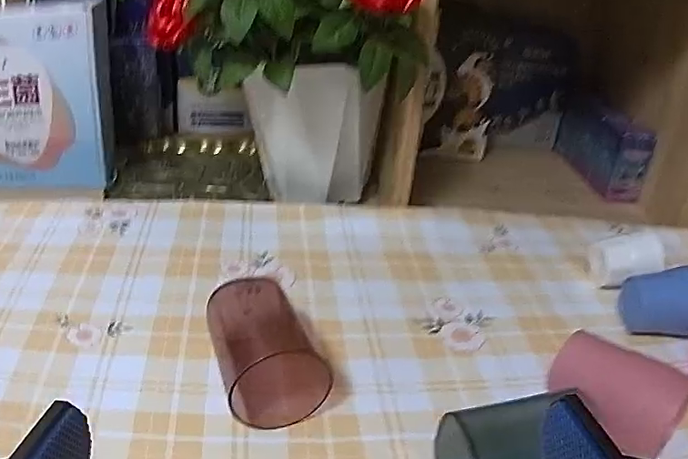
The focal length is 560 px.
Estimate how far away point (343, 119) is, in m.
0.583
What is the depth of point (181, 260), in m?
0.523
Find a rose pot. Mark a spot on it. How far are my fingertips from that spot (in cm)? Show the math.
Where the fingertips would meet: at (311, 387), depth ≈ 13.1 cm
Rose pot: at (313, 130), depth ≈ 58.9 cm
Ahead = object depth - fingertip depth = 58.9 - 13.1 = 45.8 cm
Right of the fingertips ≈ 0.1 cm
Down from the fingertips ≈ -15.2 cm
Distance = sqrt(ahead^2 + right^2 + down^2) = sqrt(45.8^2 + 0.1^2 + (-15.2)^2) = 48.3 cm
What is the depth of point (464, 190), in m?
0.743
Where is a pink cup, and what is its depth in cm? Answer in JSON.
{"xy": [636, 393], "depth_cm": 32.6}
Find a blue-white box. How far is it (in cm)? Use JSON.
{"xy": [9, 89], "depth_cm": 60.3}
